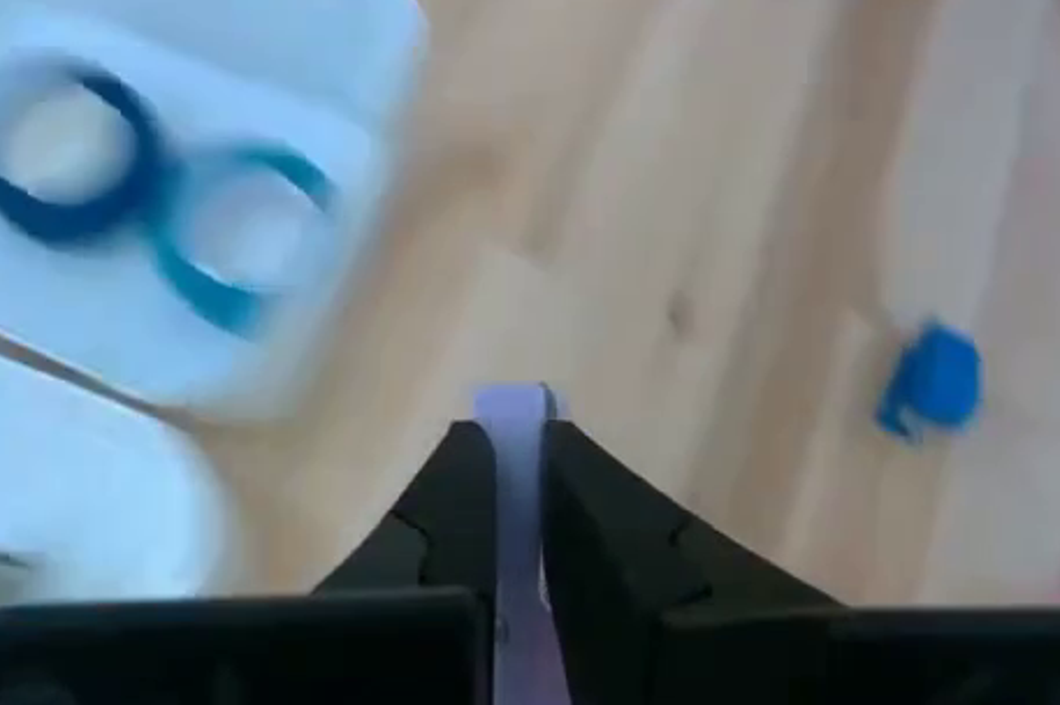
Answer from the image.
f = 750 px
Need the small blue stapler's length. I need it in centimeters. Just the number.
4.1
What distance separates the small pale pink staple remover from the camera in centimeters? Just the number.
9.6
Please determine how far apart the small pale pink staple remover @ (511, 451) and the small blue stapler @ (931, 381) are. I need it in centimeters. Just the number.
20.7
